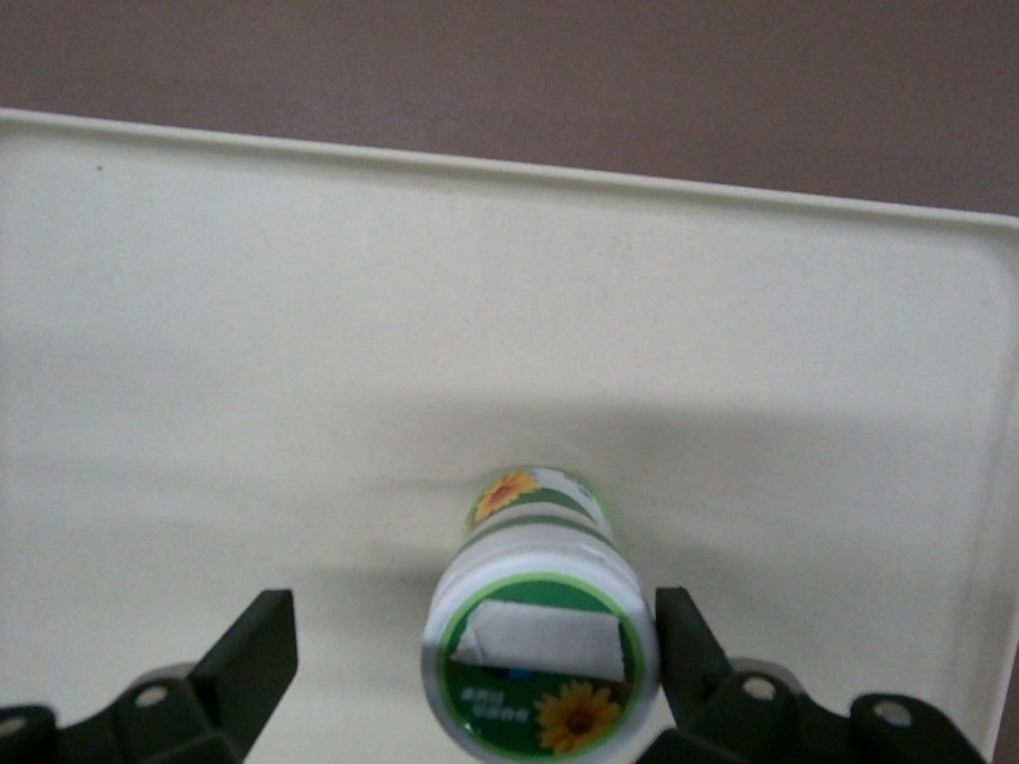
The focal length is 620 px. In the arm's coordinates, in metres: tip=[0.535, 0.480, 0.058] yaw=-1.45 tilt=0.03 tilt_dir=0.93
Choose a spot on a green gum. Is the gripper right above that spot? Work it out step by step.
Green gum: pixel (542, 651)
Spot straight below the gripper: (478, 593)
Gap right in the picture ≈ 0.016 m
Gap up in the picture ≈ -0.005 m
Picture right, in the arm's axes = (cos(yaw), sin(yaw)) = (cos(-1.45), sin(-1.45)) = (0.121, -0.993)
Picture up, in the arm's axes = (-sin(yaw), cos(yaw)) = (0.993, 0.121)
Move = gap right × picture right + gap up × picture up = 0.016 × (0.121, -0.993) + (-0.005) × (0.993, 0.121) = (-0.003, -0.016) m
New position = tip + move = (0.535, 0.480) + (-0.003, -0.016) = (0.532, 0.464) m
Length of the move = √((-0.003)² + (-0.016)²) = 0.016 m
Lined up (within 0.02 m)? 0.016 < 0.02, so yes
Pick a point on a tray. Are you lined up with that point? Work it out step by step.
Tray: pixel (223, 366)
Spot straight below the gripper: (478, 593)
Gap right in the picture ≈ -0.093 m
Gap up in the picture ≈ 0.054 m
Picture right, in the arm's axes = (cos(yaw), sin(yaw)) = (cos(-1.45), sin(-1.45)) = (0.121, -0.993)
Picture up, in the arm's axes = (-sin(yaw), cos(yaw)) = (0.993, 0.121)
Move = gap right × picture right + gap up × picture up = -0.093 × (0.121, -0.993) + 0.054 × (0.993, 0.121) = (0.042, 0.099) m
New position = tip + move = (0.535, 0.480) + (0.042, 0.099) = (0.577, 0.579) m
Length of the move = √(0.042² + 0.099²) = 0.108 m
Lined up (within 0.02 m)? 0.108 ≥ 0.02, so no
